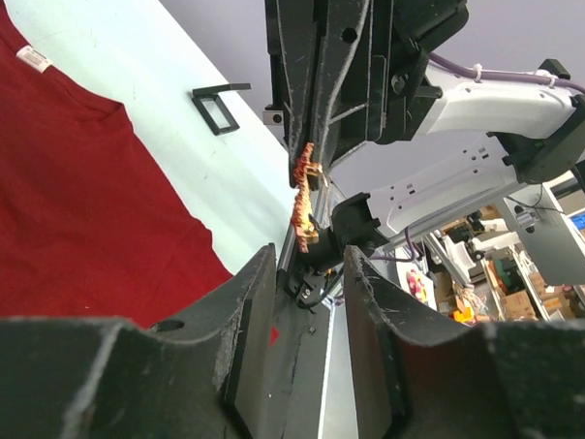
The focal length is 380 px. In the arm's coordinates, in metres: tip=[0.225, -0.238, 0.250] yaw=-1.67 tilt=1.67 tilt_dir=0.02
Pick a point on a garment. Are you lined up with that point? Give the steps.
Garment: at (100, 237)
Spot straight below the gripper: (33, 411)
Gap right in the picture ≈ -0.019 m (measured parallel to the ground, though from here the point appears right of the landing spot)
Gap up in the picture ≈ 0.146 m
Picture right, in the arm's axes = (cos(yaw), sin(yaw)) = (cos(-1.67), sin(-1.67)) = (-0.099, -0.995)
Picture up, in the arm's axes = (-sin(yaw), cos(yaw)) = (0.995, -0.099)
Move = gap right × picture right + gap up × picture up = -0.019 × (-0.099, -0.995) + 0.146 × (0.995, -0.099) = (0.147, 0.004) m
Target = tip + move = (0.225, -0.238) + (0.147, 0.004) = (0.372, -0.234) m
Distance to move = √(0.147² + 0.004²) = 0.147 m
Lined up (within 0.02 m)? 0.147 ≥ 0.02, so no
